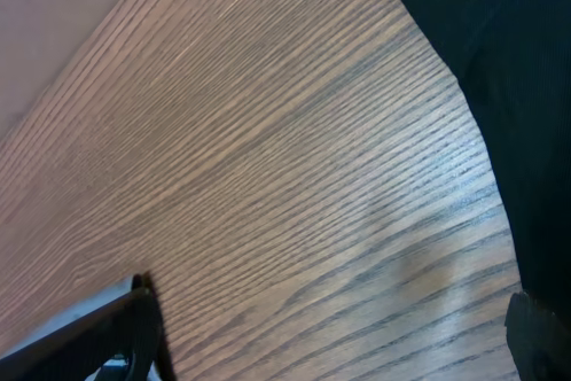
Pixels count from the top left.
remaining stroke from fingertips to the black garment located at (569, 44) ... 3 inches
hand-cam up/down offset from the gripper's centerline to the black garment located at (569, 44) ... 2 inches up
the black garment located at (569, 44) offset from gripper (L/R) ... 3 inches right
